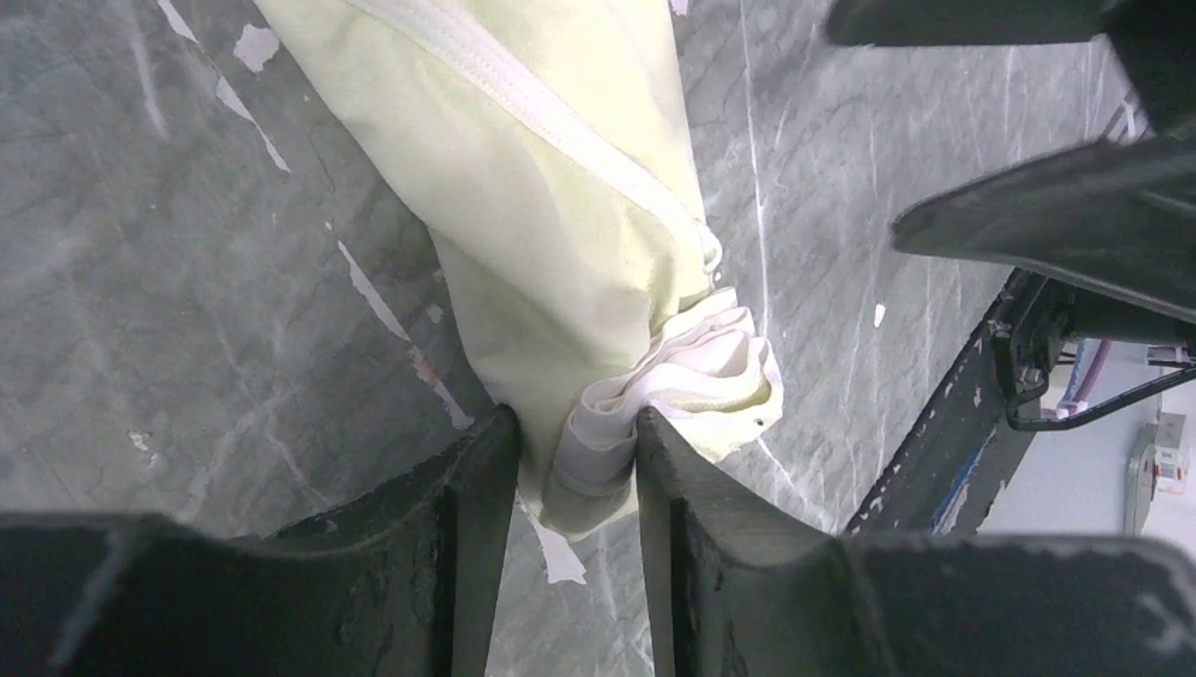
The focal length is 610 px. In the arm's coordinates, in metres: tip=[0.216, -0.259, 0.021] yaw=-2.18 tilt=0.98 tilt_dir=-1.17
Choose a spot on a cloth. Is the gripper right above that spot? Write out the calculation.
Cloth: at (508, 105)
Going straight down, the gripper lands at: (571, 413)
Error right in the image ≈ -0.024 m
Error up in the image ≈ 0.067 m
Image right, in the arm's axes = (cos(yaw), sin(yaw)) = (cos(-2.18), sin(-2.18)) = (-0.572, -0.820)
Image up, in the arm's axes = (-sin(yaw), cos(yaw)) = (0.820, -0.572)
Move = error right · image right + error up · image up = -0.024 · (-0.572, -0.820) + 0.067 · (0.820, -0.572) = (0.069, -0.019) m
Goal = tip + move = (0.216, -0.259) + (0.069, -0.019) = (0.285, -0.278) m
Distance to move = √(0.069² + (-0.019)²) = 0.072 m
Lined up (within 0.02 m)? 0.072 ≥ 0.02, so no
